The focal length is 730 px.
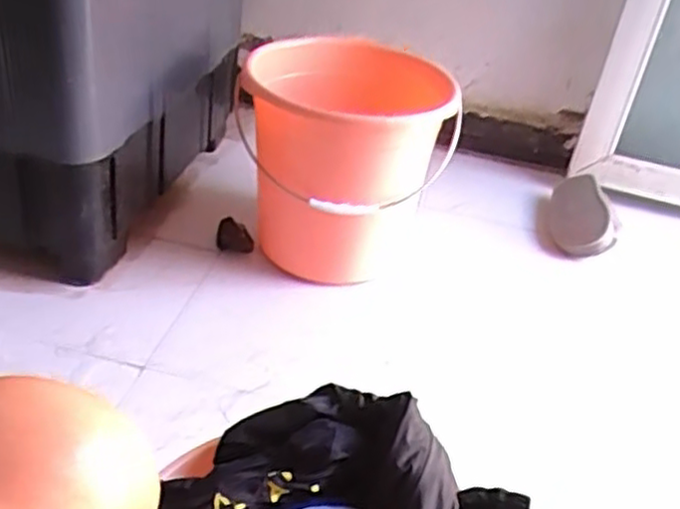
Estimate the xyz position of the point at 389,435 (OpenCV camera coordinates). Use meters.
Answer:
(0.043, 0.157, 0.632)

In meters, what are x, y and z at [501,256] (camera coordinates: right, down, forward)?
(0.300, 0.005, 1.359)

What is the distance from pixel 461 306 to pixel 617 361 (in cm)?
33.4

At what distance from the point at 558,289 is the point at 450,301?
256 millimetres

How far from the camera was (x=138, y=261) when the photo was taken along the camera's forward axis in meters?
1.199

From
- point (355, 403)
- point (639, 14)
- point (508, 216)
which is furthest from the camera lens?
point (508, 216)

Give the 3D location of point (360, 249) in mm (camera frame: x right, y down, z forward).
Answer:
(33, -9, 1164)

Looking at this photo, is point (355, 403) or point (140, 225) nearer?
point (355, 403)

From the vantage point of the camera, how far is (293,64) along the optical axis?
1117 mm

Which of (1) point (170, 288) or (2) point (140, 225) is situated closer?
(1) point (170, 288)

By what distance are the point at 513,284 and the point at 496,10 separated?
0.497m

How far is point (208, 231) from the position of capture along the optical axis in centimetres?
132.1

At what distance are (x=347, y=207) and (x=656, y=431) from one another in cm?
72.4

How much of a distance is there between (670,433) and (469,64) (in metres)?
0.771

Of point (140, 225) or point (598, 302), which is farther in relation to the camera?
point (598, 302)

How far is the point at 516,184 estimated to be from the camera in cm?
137.6

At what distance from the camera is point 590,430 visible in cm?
131.7

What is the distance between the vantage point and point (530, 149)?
1.528 m

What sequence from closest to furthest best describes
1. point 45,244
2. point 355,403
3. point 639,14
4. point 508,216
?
point 355,403
point 45,244
point 639,14
point 508,216

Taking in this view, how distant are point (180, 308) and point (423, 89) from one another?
551mm

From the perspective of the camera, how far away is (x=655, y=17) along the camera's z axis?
1.220m

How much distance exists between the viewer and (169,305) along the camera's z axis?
42.72 inches

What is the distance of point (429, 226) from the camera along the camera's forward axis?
1.304 meters
